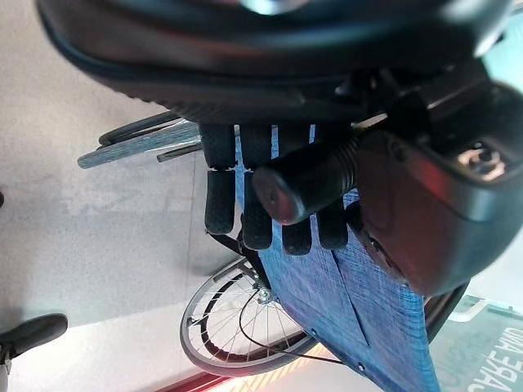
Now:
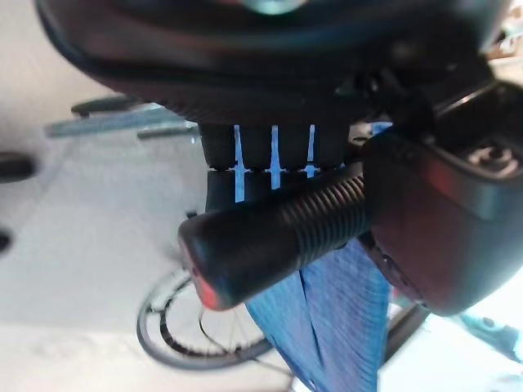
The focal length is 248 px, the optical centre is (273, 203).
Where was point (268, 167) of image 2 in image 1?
hidden
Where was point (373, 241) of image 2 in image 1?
on the gripper
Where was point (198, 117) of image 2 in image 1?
on the gripper
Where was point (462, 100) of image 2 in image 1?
moved
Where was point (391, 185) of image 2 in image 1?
on the gripper
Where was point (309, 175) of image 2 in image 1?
hidden
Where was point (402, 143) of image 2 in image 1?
on the gripper
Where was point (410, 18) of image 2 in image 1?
on the gripper
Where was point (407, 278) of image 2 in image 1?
on the gripper
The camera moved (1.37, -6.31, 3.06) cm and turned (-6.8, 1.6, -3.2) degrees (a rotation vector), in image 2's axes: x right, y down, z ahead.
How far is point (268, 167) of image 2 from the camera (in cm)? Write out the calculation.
Same point in image 1: hidden, so can't triangulate
Estimated depth ≈ 12.2 cm
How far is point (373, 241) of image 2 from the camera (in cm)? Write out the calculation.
Same point in image 1: it moves with the camera, so can't triangulate
Estimated depth ≈ 9.5 cm
